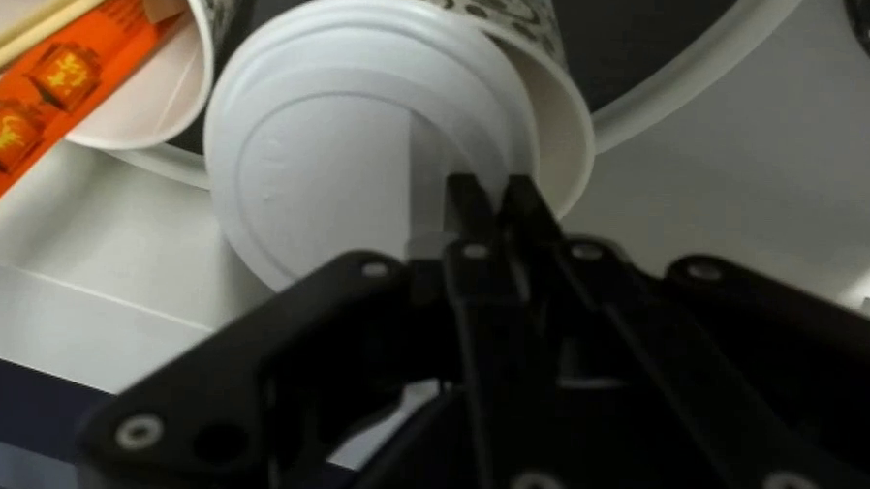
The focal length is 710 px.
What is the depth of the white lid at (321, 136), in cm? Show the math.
True size ≈ 8.2 cm
Endpoints: (208, 167), (522, 84)
Size in pixels = sqrt((522 - 208)^2 + (167 - 84)^2) = 325 px
Depth = focal length * true size / size in pixels = 710 * 8.2 / 325 = 17.9 cm
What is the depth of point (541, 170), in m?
0.20
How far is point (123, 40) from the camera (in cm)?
24.3
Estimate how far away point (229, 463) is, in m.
0.09
